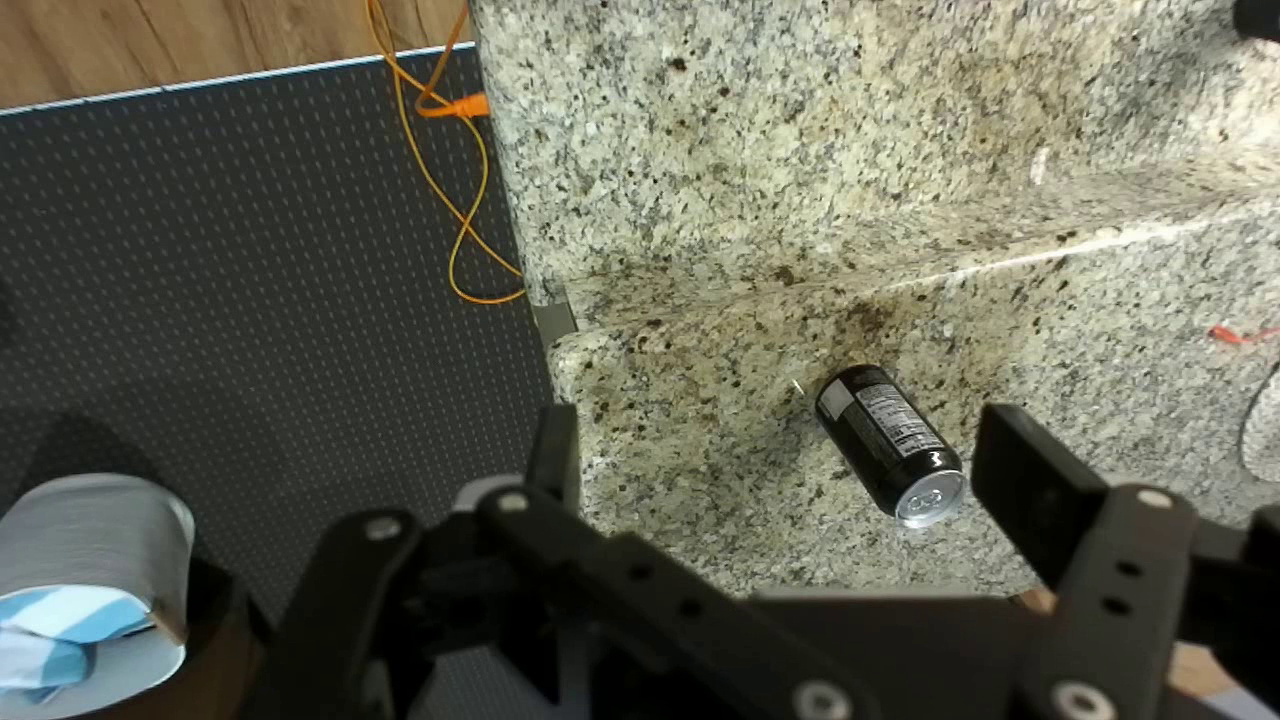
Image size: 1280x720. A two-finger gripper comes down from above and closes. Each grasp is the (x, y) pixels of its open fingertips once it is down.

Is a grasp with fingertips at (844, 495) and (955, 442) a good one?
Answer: Yes

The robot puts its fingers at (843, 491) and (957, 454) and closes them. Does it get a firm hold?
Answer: Yes

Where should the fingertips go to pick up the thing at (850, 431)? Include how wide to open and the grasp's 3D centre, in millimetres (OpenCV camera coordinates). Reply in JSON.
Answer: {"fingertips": [[856, 501], [956, 431]], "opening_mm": 85, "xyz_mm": [185, 75, 521]}

